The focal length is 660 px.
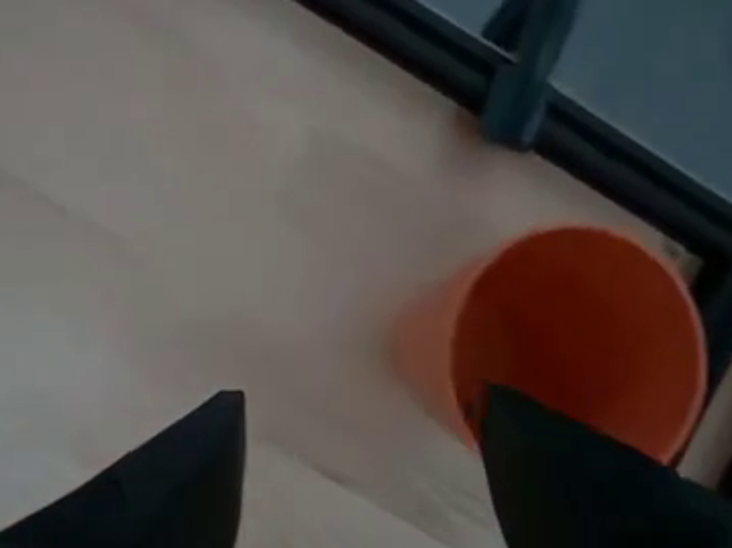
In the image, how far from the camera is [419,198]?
0.282 m

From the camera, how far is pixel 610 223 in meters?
0.297

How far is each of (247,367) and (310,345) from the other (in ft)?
0.089

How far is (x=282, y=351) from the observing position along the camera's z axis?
0.266 m

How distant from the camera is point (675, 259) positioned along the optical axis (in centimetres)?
30.0

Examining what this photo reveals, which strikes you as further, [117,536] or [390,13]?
[390,13]

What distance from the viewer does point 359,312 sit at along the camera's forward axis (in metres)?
0.273

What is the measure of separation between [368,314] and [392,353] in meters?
0.019

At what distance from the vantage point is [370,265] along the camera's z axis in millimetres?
276

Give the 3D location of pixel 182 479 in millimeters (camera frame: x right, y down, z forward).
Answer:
(-20, 22, 69)

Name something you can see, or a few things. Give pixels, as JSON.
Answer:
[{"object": "small orange cup", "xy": [580, 337]}]

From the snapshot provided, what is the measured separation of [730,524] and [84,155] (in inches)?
9.83

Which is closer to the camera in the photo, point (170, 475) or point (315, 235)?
point (170, 475)

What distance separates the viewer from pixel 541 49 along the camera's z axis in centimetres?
26.6

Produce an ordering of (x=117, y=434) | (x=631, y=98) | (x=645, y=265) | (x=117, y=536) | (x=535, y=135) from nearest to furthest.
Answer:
(x=117, y=536) → (x=645, y=265) → (x=117, y=434) → (x=535, y=135) → (x=631, y=98)

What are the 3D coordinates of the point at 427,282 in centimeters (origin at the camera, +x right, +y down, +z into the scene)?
(2.4, 0.4, 28.0)

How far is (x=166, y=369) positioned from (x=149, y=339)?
0.045 ft

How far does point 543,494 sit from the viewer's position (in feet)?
0.276
